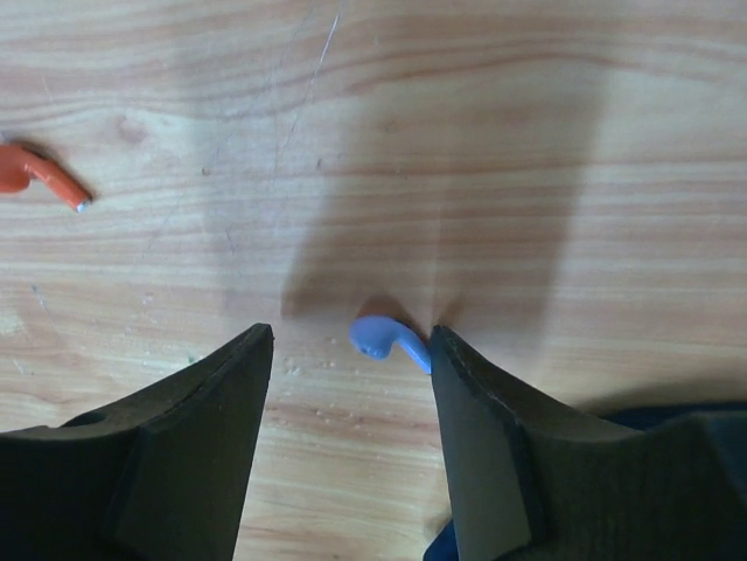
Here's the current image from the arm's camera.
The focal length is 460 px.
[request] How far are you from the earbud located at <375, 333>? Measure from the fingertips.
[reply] approximately 0.8 cm
